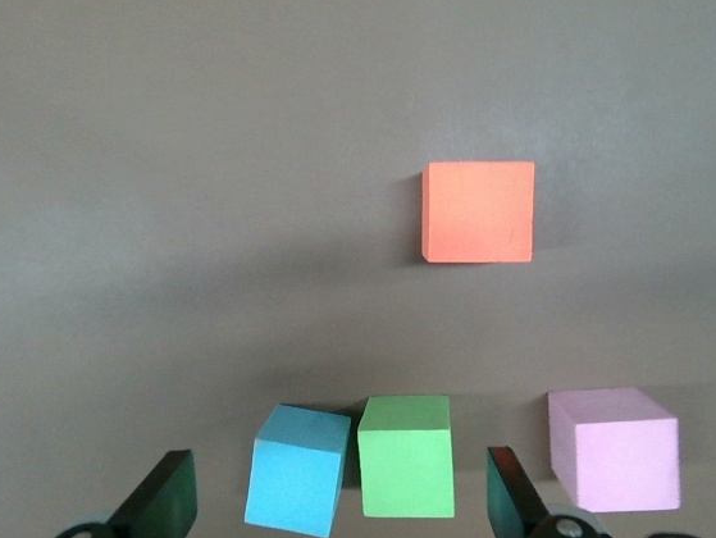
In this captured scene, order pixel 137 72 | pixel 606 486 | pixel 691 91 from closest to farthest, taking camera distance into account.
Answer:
pixel 606 486, pixel 691 91, pixel 137 72

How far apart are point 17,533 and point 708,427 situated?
55.3cm

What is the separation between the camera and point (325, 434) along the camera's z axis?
34.2 centimetres

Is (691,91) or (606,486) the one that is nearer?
(606,486)

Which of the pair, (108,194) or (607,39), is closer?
(607,39)

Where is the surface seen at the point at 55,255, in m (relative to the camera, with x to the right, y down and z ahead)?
(-0.232, -0.010, 0.386)

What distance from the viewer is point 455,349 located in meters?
0.36

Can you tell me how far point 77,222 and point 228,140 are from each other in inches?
5.28

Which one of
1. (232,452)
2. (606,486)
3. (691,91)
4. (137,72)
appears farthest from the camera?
(232,452)

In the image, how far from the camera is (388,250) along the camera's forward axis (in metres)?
0.36

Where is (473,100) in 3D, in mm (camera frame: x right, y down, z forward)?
(80, -117, 341)

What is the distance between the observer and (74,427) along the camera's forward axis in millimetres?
401

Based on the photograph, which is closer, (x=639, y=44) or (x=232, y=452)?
(x=639, y=44)

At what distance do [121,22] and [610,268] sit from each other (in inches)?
15.42

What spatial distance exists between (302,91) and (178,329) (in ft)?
0.66

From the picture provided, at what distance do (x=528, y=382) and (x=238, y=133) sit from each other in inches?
10.95

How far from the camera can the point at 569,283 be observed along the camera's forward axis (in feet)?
1.14

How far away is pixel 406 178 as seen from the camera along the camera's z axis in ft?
1.16

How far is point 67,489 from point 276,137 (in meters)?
0.33

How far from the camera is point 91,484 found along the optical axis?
404 mm

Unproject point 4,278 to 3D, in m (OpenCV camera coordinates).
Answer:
(-0.276, 0.008, 0.393)

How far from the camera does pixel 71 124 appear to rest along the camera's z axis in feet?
1.23

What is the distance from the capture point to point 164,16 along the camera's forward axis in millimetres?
358
